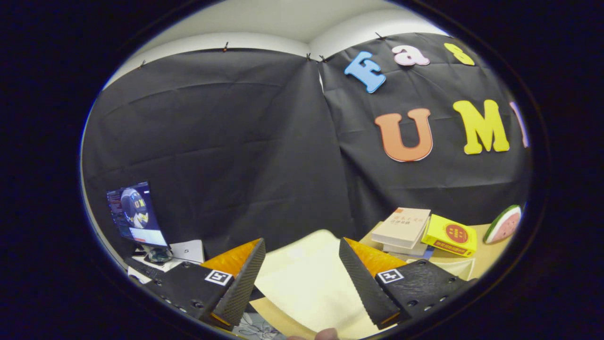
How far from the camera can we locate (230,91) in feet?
2.08

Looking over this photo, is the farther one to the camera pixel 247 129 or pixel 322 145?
pixel 322 145

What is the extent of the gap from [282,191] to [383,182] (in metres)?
0.58

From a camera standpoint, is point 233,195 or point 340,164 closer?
point 233,195

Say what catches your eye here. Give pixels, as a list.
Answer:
- tan wooden worktop (486, 255)
- pale cream flat panel (306, 278)
- watermelon-slice toy (504, 224)
- yellow box-like book (450, 234)
- lit monitor (136, 215)

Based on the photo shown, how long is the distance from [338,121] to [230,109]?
27.38 inches

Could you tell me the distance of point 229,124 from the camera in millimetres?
660

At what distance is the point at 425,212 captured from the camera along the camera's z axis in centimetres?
48.9

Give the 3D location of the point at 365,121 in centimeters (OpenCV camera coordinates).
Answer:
(37.0, -36.3, 85.1)

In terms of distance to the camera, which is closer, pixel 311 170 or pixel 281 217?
pixel 281 217

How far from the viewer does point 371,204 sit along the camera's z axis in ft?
2.95

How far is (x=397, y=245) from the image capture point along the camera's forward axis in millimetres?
380

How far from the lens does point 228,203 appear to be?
2.268 ft

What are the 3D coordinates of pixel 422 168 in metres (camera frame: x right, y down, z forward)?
(0.617, -0.021, 0.635)

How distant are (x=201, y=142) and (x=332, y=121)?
2.737 feet

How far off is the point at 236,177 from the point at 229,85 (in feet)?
1.95

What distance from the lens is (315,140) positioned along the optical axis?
898 millimetres

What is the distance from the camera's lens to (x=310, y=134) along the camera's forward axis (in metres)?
0.88
